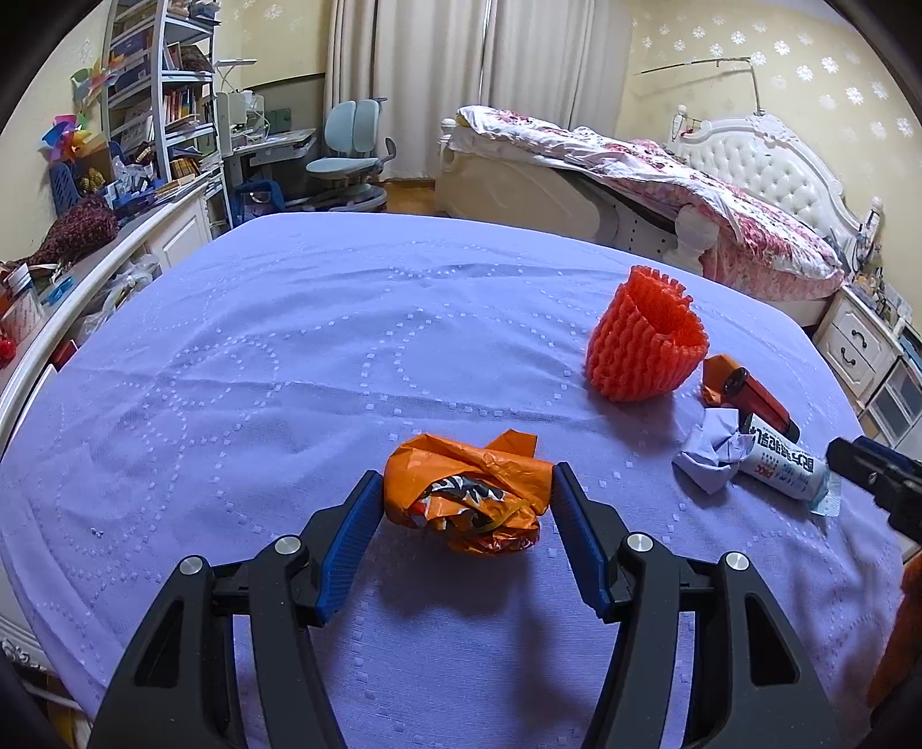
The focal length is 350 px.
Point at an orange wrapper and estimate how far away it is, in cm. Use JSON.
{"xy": [484, 498], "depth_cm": 10.0}
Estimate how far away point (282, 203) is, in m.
1.478
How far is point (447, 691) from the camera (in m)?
0.086
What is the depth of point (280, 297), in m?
0.237
